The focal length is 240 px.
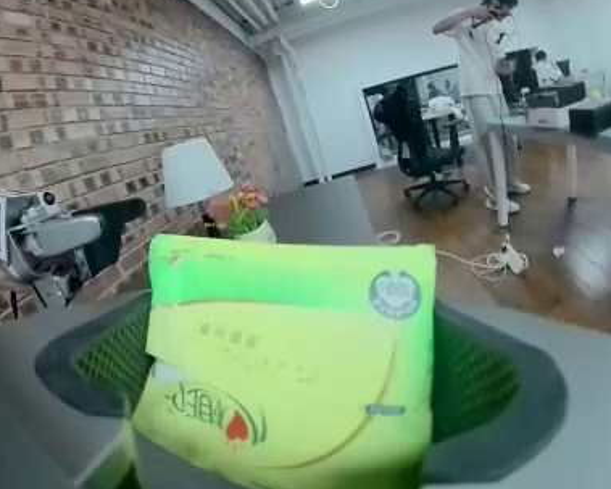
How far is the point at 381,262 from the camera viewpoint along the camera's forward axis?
77 millimetres

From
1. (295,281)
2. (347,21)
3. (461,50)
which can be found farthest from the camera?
(347,21)

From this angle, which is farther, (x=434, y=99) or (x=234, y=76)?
(x=434, y=99)

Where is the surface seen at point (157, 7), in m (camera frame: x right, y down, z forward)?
(-0.911, -1.398, 0.852)

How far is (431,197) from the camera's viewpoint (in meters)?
2.342

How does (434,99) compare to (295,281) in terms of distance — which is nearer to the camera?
(295,281)

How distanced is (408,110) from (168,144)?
183.1 centimetres

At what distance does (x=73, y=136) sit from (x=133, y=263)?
492mm

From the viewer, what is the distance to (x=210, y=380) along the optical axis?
74mm

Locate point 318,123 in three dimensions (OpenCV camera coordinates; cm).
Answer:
(24.0, -194.1, 359.4)

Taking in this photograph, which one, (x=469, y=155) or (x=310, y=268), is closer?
(x=310, y=268)

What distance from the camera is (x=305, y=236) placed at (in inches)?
27.58

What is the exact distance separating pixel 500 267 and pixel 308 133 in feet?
10.527

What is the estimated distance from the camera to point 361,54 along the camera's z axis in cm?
293.1

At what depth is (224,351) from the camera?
7.5 centimetres

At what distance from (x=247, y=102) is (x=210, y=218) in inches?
80.21

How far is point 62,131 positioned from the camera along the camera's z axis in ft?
1.593

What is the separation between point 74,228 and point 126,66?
1108 mm

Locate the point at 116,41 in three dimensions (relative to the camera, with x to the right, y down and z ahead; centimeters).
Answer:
(-84.9, -85.5, 63.5)

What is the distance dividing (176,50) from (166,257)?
1719 millimetres

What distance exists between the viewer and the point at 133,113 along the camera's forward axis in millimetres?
778

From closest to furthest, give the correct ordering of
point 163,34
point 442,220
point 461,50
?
point 163,34 < point 461,50 < point 442,220

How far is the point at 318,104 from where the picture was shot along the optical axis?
3435 millimetres
